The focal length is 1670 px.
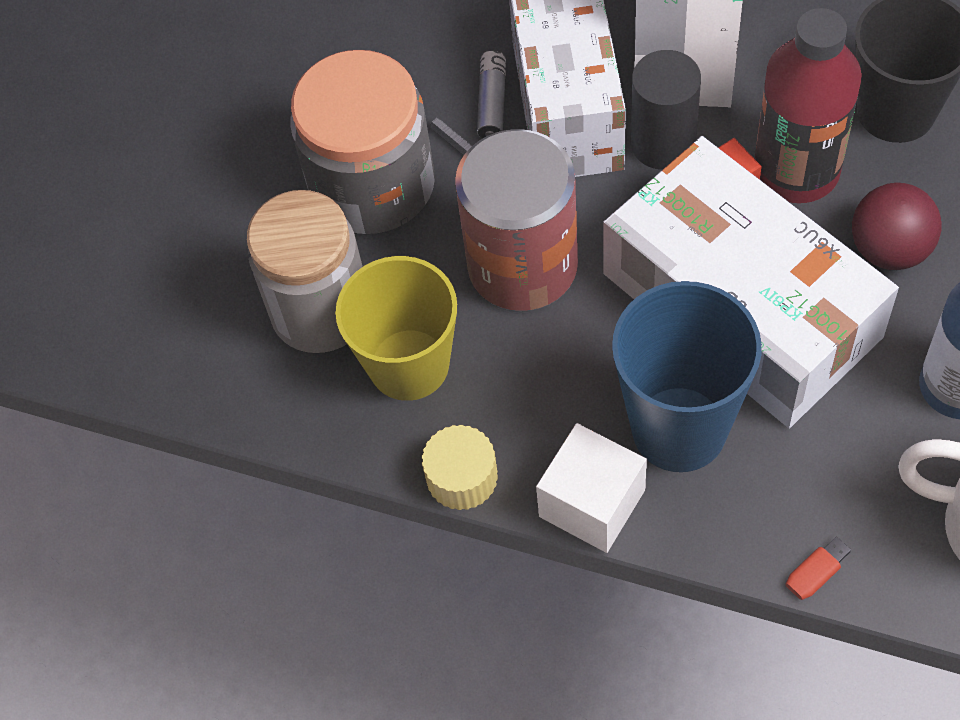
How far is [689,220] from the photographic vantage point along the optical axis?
1.058m

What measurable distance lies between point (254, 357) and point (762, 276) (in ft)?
1.103

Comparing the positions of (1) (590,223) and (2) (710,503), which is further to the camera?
(1) (590,223)

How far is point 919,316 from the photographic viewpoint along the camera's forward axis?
1090 millimetres

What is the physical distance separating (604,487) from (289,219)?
255mm

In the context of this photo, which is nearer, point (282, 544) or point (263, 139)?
point (263, 139)

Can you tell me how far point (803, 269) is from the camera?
3.399 feet

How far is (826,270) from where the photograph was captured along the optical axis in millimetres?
1034

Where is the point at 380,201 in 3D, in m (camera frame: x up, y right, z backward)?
(0.105, -0.066, -1.109)

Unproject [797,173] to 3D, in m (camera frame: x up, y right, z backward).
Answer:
(0.123, 0.210, -1.105)

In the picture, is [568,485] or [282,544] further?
[282,544]

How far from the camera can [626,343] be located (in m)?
0.994

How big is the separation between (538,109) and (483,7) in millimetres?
168

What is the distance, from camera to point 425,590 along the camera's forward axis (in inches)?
73.53

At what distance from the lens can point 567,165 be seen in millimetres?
1032

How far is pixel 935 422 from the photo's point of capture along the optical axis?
3.462 ft

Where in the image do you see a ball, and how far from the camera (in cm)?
(896,226), 106.3 cm

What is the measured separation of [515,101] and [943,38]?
0.969 ft
